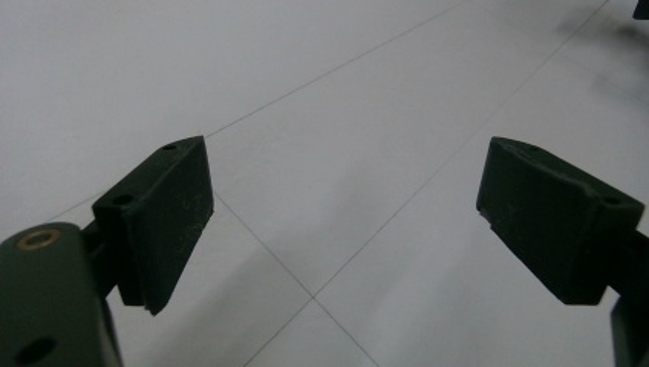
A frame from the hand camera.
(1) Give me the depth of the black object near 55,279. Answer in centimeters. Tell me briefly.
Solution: 6 cm, roughly.
